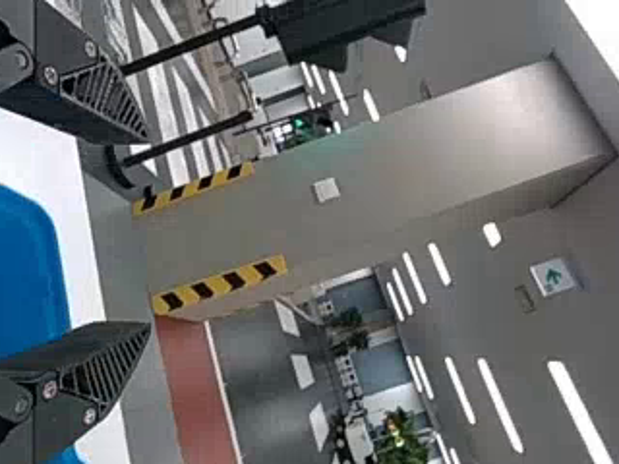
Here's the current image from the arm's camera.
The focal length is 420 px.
| the surface at (608, 254) depth (from camera) | 2.67 meters. |
| the surface at (592, 47) z-depth | 2.22 meters. |
| the surface at (552, 372) or the surface at (273, 323) in front | The surface at (552, 372). |
| range the surface at (552, 372) to the surface at (548, 200) | 2.05 meters. |
| deeper object, the surface at (155, 180) vs the surface at (316, 271) | The surface at (155, 180). |
